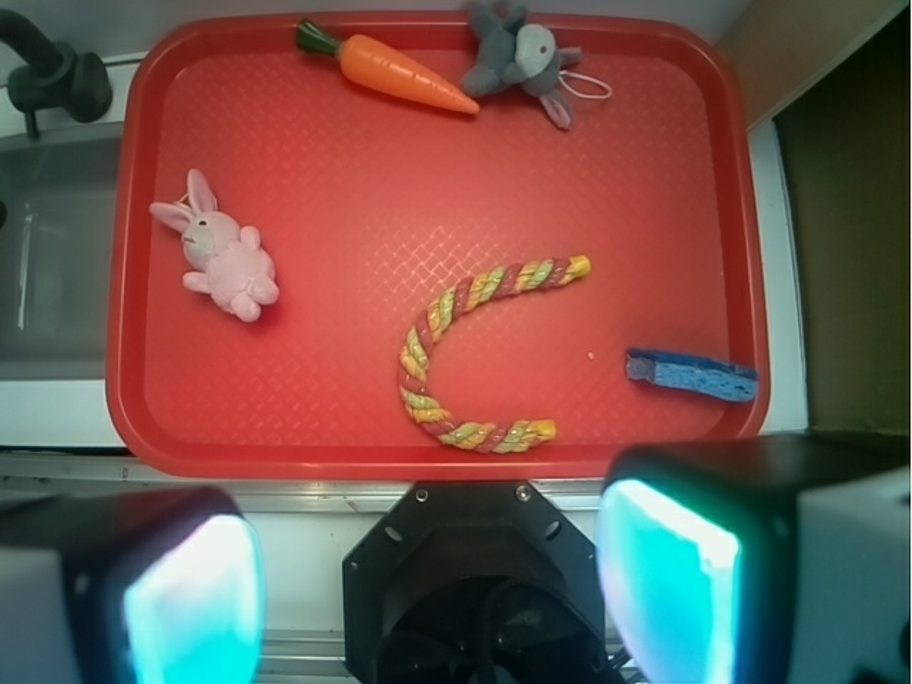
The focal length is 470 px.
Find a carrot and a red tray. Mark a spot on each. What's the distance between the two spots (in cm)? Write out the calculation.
Carrot: at (388, 71), depth ≈ 30.4 cm
Red tray: at (426, 171), depth ≈ 31.6 cm
Offset across the image ≈ 6.9 cm
Depth offset = 31.6 - 30.4 = 1.2 cm
Total distance = sqrt(offset across the image^2 + depth offset^2) = sqrt(6.9^2 + 1.2^2) = 7.0 cm
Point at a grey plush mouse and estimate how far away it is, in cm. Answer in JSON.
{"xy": [515, 56], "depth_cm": 30.3}
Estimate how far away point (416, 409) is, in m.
0.295
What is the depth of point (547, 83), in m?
0.305
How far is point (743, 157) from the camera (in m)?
0.307
